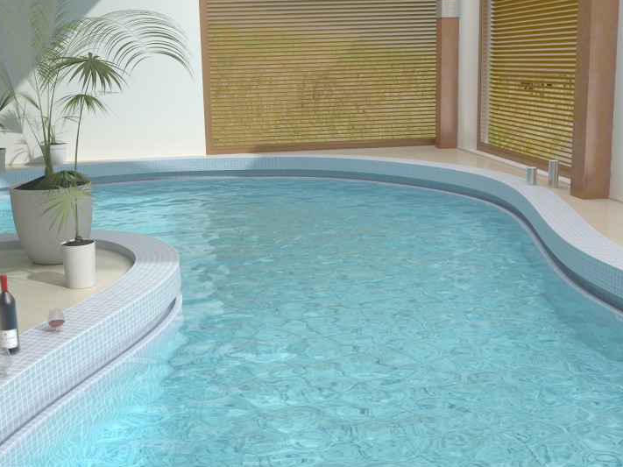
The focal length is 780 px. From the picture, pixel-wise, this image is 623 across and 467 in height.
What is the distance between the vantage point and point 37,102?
1255 cm

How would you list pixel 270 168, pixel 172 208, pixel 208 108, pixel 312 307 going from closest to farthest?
1. pixel 312 307
2. pixel 172 208
3. pixel 270 168
4. pixel 208 108

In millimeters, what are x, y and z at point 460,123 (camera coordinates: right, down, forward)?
(2512, -1869, 13220)

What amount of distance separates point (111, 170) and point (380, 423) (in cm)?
897

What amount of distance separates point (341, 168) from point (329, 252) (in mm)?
4581

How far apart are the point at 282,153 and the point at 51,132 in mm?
3891

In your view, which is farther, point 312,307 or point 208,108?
point 208,108

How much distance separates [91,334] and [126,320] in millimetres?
408

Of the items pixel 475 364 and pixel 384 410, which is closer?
pixel 384 410

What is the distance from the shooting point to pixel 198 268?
7093mm

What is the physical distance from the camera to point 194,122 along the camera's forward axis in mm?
13004

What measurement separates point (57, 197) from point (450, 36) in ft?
30.5

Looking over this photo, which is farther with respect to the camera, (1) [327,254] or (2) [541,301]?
(1) [327,254]

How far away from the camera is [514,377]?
15.2 feet

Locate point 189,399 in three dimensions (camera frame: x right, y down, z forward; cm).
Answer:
(-69, 93, 438)

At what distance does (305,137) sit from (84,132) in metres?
9.11

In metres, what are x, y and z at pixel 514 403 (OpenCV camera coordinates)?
(1.10, 0.92, 4.29)

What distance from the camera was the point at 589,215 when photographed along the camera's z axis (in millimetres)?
7763

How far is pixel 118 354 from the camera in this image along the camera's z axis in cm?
506

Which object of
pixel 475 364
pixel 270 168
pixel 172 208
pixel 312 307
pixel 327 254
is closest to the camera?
pixel 475 364

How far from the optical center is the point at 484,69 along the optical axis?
1276 cm

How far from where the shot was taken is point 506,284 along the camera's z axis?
645 cm

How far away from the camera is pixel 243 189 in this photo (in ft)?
37.1
